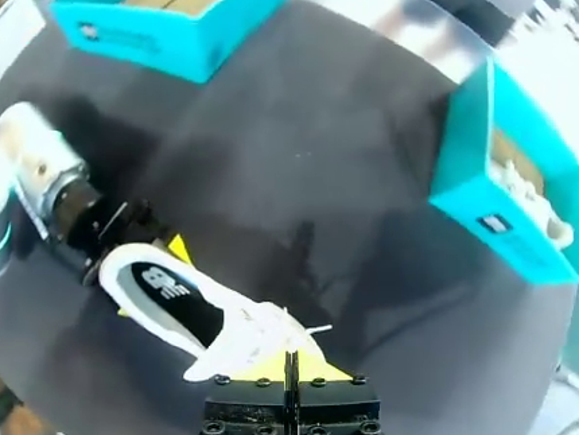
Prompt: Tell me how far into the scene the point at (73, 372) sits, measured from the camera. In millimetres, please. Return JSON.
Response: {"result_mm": 286}

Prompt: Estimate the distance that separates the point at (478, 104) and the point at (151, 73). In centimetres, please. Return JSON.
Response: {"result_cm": 55}

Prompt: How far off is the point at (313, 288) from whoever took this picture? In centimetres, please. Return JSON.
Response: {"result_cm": 37}

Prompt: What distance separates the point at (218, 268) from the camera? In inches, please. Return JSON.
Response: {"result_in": 14}

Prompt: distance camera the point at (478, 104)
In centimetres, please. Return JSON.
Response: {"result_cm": 37}

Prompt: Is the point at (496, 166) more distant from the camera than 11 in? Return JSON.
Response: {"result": true}

